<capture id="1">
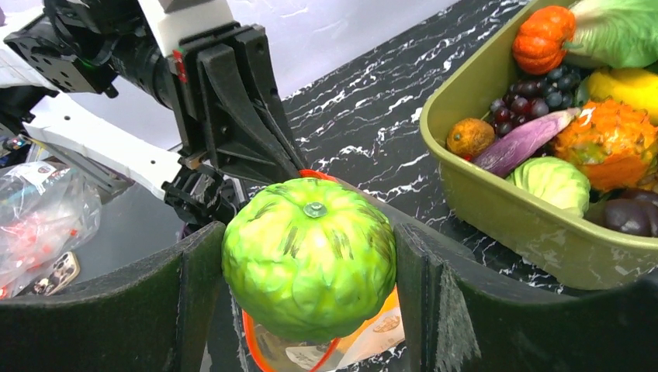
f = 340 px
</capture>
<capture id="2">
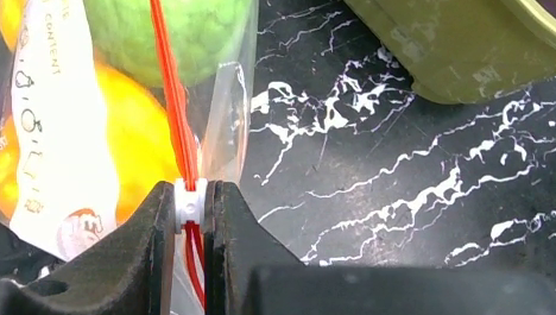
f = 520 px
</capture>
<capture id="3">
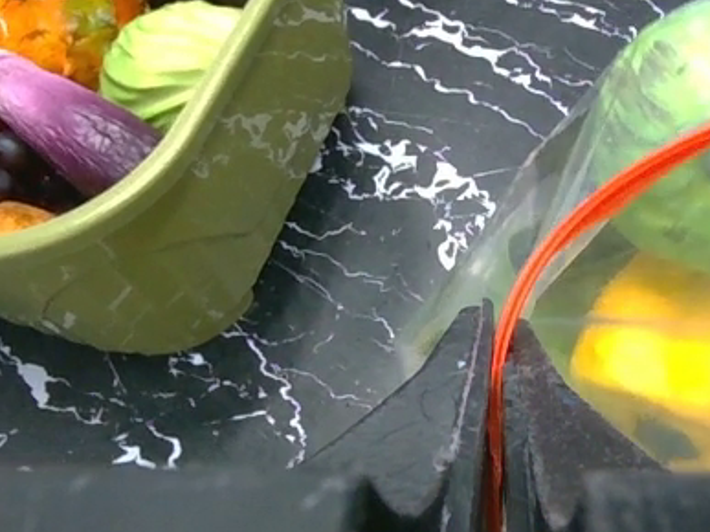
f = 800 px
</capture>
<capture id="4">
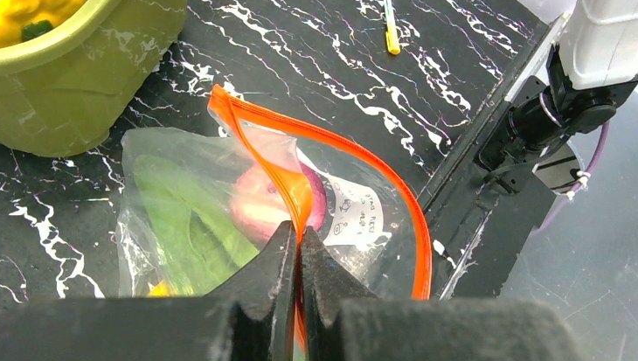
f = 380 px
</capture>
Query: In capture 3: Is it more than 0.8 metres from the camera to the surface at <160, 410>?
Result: No.
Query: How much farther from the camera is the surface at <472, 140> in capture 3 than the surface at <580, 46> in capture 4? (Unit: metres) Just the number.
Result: 0.128
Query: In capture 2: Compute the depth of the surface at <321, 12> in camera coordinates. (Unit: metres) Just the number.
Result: 0.470
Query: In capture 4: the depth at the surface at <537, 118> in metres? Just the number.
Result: 0.468
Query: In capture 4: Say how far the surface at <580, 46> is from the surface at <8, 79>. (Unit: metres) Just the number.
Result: 0.453
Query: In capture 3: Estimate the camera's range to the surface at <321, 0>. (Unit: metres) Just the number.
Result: 0.396
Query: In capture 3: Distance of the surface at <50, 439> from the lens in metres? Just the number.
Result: 0.443
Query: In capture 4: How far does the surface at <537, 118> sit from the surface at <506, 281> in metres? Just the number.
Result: 0.201
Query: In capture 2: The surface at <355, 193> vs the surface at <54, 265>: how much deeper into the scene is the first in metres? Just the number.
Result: 0.074
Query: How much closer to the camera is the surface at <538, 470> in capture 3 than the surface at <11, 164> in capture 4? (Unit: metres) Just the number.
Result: 0.249
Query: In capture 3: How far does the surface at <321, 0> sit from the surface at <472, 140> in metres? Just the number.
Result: 0.137
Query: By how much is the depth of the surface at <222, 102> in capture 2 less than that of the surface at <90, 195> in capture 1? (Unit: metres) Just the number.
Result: 0.576
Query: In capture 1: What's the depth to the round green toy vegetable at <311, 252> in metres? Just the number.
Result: 0.117
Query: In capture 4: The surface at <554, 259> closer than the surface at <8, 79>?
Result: No.
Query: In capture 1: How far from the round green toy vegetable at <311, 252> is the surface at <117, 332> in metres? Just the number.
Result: 0.063
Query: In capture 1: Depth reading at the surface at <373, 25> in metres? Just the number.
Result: 0.779
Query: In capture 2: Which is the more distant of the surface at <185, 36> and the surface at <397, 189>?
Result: surface at <397, 189>
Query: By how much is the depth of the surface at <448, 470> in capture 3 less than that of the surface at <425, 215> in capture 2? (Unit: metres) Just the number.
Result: 0.374
